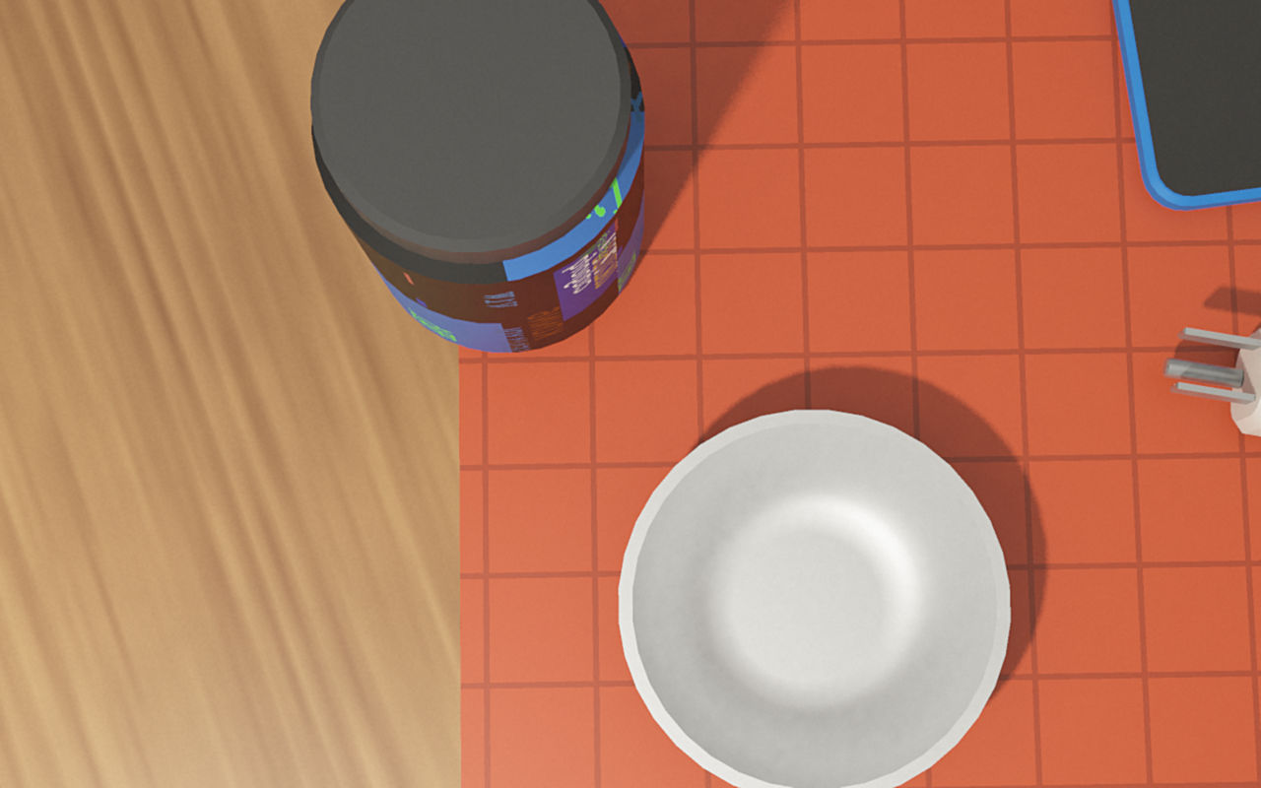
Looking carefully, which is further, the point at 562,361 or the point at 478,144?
the point at 562,361

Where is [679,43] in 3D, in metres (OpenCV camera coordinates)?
(0.012, -0.085, 0.507)

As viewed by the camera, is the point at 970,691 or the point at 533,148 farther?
the point at 970,691

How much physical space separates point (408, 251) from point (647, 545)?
0.102 m

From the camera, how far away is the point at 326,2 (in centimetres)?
50.9

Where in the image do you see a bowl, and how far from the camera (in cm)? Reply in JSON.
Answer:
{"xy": [814, 604], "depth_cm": 48.5}

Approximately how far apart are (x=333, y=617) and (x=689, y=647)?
0.276ft

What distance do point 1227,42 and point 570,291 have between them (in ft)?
0.583

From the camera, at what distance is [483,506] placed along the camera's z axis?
1.615ft

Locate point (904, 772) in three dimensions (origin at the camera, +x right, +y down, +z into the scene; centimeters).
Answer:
(6.0, 8.4, 45.9)

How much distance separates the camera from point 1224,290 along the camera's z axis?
498mm

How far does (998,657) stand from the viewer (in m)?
0.462

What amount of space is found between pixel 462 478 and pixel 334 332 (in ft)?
0.154

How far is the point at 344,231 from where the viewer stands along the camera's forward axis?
1.645 ft

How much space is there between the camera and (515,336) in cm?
46.8

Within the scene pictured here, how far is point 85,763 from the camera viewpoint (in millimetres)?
485

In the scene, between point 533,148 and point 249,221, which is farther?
point 249,221

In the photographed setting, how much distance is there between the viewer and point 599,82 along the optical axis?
0.388 meters
